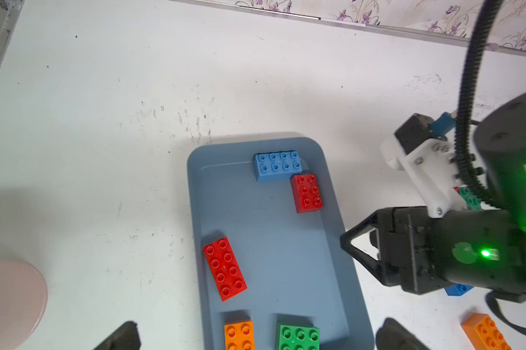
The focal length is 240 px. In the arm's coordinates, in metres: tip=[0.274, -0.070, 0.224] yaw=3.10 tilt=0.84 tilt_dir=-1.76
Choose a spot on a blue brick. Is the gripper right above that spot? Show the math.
Blue brick: at (277, 166)
Where the gripper would land: (232, 305)
Gap right in the picture ≈ 0.055 m
Gap up in the picture ≈ 0.170 m
Picture right, in the arm's axes = (cos(yaw), sin(yaw)) = (cos(3.10), sin(3.10)) = (-0.999, 0.042)
Picture up, in the arm's axes = (-sin(yaw), cos(yaw)) = (-0.042, -0.999)
Move = gap right · picture right + gap up · picture up = 0.055 · (-0.999, 0.042) + 0.170 · (-0.042, -0.999) = (-0.062, -0.168) m
Target = tip + move = (0.274, -0.070) + (-0.062, -0.168) = (0.212, -0.238) m
Length of the move = √((-0.062)² + (-0.168)²) = 0.179 m
Lined up (within 0.02 m)? 0.179 ≥ 0.02, so no
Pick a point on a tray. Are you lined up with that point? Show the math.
Tray: at (297, 267)
Where the gripper would land: (232, 305)
Gap right in the picture ≈ 0.083 m
Gap up in the picture ≈ 0.043 m
Picture right, in the arm's axes = (cos(yaw), sin(yaw)) = (cos(3.10), sin(3.10)) = (-0.999, 0.042)
Picture up, in the arm's axes = (-sin(yaw), cos(yaw)) = (-0.042, -0.999)
Move = gap right · picture right + gap up · picture up = 0.083 · (-0.999, 0.042) + 0.043 · (-0.042, -0.999) = (-0.085, -0.039) m
Target = tip + move = (0.274, -0.070) + (-0.085, -0.039) = (0.189, -0.109) m
Length of the move = √((-0.085)² + (-0.039)²) = 0.094 m
Lined up (within 0.02 m)? 0.094 ≥ 0.02, so no
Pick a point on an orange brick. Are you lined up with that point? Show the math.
Orange brick: at (486, 337)
Where the gripper would land: (232, 305)
Gap right in the picture ≈ 0.331 m
Gap up in the picture ≈ -0.039 m
Picture right, in the arm's axes = (cos(yaw), sin(yaw)) = (cos(3.10), sin(3.10)) = (-0.999, 0.042)
Picture up, in the arm's axes = (-sin(yaw), cos(yaw)) = (-0.042, -0.999)
Move = gap right · picture right + gap up · picture up = 0.331 · (-0.999, 0.042) + (-0.039) · (-0.042, -0.999) = (-0.329, 0.053) m
Target = tip + move = (0.274, -0.070) + (-0.329, 0.053) = (-0.055, -0.017) m
Length of the move = √((-0.329)² + 0.053²) = 0.333 m
Lined up (within 0.02 m)? 0.333 ≥ 0.02, so no
